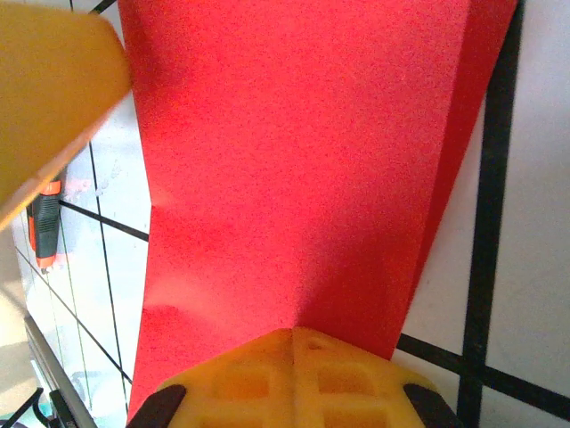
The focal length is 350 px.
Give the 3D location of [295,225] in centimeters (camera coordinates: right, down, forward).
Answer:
(0.3, 0.2, 8.4)

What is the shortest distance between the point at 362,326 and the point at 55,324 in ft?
1.353

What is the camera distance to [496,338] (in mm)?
59

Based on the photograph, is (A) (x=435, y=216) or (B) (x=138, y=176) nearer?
(A) (x=435, y=216)

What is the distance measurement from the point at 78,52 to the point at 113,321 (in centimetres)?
19.4

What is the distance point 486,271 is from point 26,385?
791mm

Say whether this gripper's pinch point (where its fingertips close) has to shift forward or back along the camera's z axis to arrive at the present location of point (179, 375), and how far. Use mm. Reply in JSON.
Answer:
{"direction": "back", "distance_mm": 25}

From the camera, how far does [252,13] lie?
7.7 cm

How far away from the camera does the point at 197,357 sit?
0.127 m

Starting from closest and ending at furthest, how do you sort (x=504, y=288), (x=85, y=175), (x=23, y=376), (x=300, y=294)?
(x=504, y=288), (x=300, y=294), (x=85, y=175), (x=23, y=376)

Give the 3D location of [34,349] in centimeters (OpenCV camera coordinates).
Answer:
(-38.9, 20.4, 54.1)

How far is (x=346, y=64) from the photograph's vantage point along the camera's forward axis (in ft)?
0.216

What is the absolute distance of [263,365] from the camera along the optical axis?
0.232 ft

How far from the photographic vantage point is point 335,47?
6.6 cm

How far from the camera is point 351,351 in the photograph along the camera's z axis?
7.5cm

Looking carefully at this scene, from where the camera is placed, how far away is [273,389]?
0.063 m

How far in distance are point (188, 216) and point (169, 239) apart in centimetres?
1.6

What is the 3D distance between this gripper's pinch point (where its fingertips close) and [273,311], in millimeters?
11

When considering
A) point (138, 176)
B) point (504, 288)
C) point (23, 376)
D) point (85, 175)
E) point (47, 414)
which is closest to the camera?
point (504, 288)

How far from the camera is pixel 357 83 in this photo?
0.213 ft

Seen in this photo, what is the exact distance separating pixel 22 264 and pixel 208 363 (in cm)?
54.6

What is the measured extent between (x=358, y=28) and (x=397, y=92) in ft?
0.046

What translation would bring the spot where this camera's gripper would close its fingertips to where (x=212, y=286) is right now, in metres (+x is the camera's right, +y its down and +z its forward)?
(-0.026, -0.012, 0.022)

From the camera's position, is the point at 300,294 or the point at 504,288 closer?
the point at 504,288

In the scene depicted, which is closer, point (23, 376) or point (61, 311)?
point (61, 311)

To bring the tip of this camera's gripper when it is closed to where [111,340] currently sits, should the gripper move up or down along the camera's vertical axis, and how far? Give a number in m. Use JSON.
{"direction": "down", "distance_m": 0.045}

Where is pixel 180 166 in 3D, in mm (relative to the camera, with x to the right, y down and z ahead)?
(-32, -16, 109)
